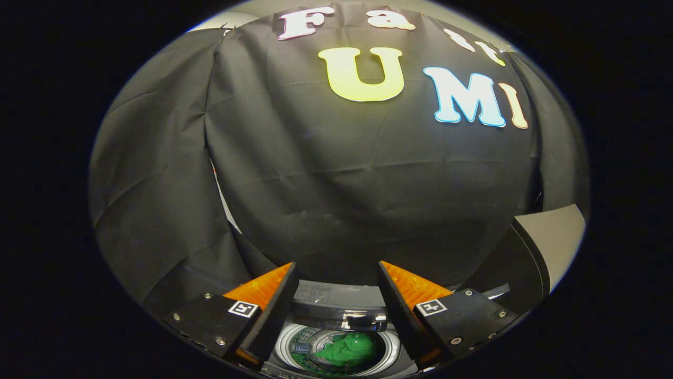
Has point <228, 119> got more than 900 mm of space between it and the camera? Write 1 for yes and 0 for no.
0
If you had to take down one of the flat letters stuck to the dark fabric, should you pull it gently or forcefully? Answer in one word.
Gently
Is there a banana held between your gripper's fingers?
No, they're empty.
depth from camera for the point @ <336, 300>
about 295 mm
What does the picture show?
A fisheye view past your two orange-and-black gripper fingers shows colourful letters on a black cloth backdrop, with a round metallic-rimmed object with green inside it at the bottom.
